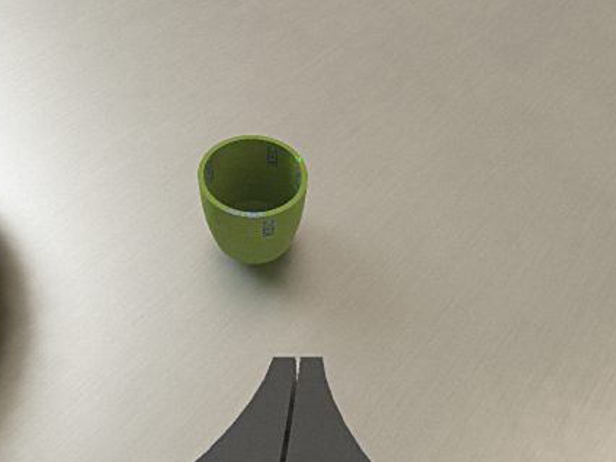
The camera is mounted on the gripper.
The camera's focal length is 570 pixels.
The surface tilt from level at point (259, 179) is 83°.
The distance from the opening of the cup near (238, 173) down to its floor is 0.042 m.
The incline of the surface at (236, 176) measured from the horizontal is 84°.
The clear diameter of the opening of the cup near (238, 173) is 0.046 m.
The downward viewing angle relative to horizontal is 53°.
